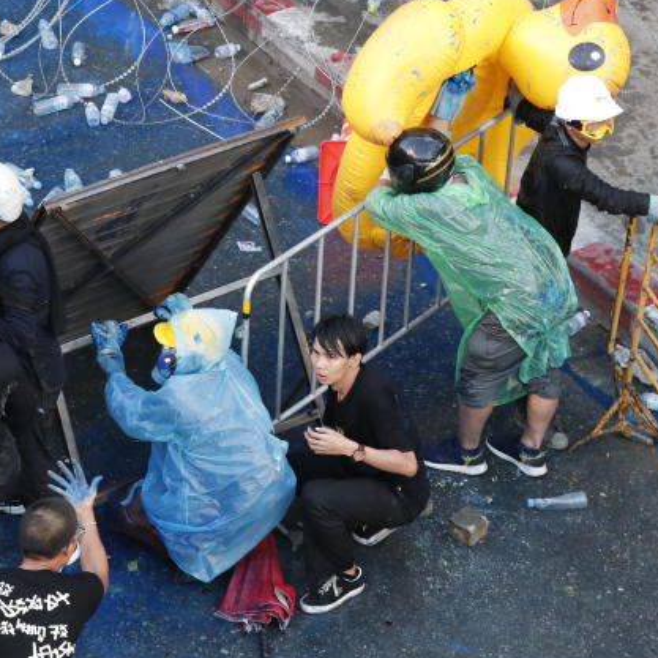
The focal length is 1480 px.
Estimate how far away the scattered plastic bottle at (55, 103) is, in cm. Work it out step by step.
Edges: (32, 110), (79, 98)
True span ~ 27.5 cm
Span in the image = sqrt((79 - 32)**2 + (110 - 98)**2) = 49 px
Distance from the camera = focal length * true span / span in the image = 1480 * 27.5 / 49 = 830.6 cm
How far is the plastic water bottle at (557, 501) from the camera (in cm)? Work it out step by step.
Edges: (525, 504), (588, 499)
True span ~ 25.8 cm
Span in the image = sqrt((588 - 525)**2 + (504 - 499)**2) = 63 px
Distance from the camera = focal length * true span / span in the image = 1480 * 25.8 / 63 = 606.1 cm
